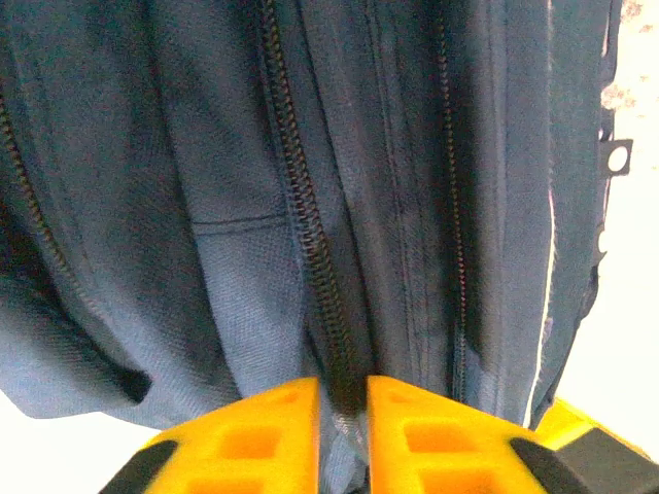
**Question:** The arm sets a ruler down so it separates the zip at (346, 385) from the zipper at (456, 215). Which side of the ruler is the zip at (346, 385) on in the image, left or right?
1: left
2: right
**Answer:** 1

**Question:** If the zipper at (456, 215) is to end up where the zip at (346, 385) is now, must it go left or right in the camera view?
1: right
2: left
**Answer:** 2

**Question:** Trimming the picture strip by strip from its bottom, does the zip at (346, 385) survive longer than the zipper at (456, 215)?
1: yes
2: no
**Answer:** 2

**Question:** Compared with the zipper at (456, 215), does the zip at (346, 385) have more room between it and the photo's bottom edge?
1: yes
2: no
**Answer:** 2

